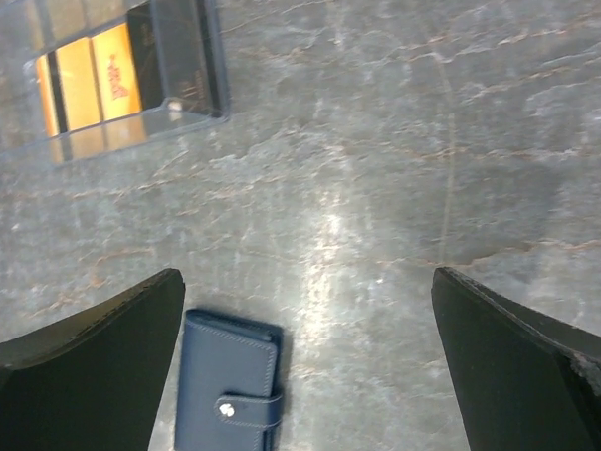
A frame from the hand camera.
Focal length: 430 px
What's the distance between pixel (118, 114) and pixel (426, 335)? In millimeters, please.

around 264 millimetres

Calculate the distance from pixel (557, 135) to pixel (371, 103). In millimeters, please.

around 99 millimetres

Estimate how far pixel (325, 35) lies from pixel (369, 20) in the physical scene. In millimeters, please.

around 27 millimetres

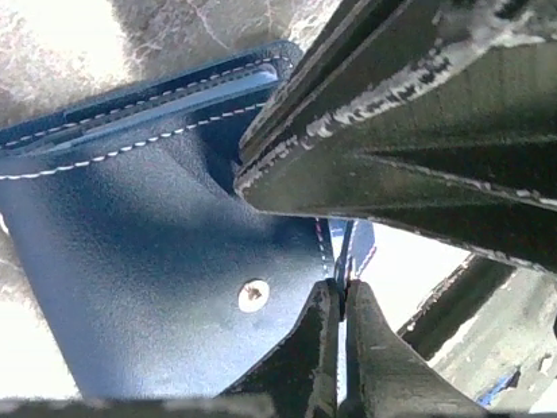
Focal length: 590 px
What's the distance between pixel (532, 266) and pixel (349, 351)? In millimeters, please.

around 39 millimetres

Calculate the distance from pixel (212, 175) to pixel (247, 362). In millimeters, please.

around 55 millimetres

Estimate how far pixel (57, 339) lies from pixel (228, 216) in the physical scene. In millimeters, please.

around 47 millimetres

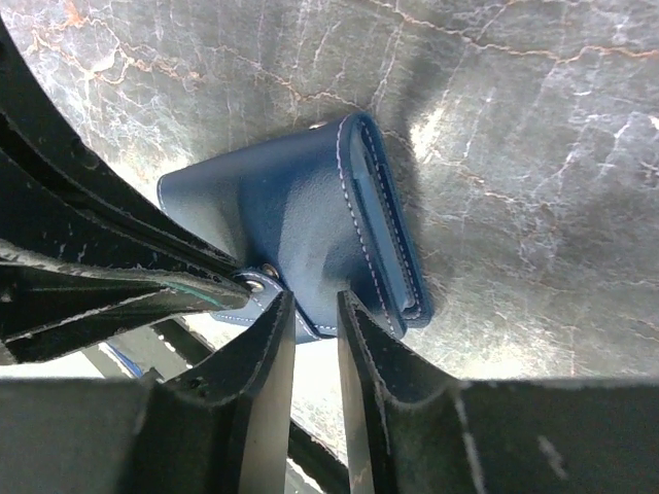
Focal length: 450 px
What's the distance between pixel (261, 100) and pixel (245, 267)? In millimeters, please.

around 62 millimetres

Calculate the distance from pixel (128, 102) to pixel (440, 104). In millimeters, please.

around 156 millimetres

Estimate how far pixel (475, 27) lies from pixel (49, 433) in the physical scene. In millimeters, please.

around 120 millimetres

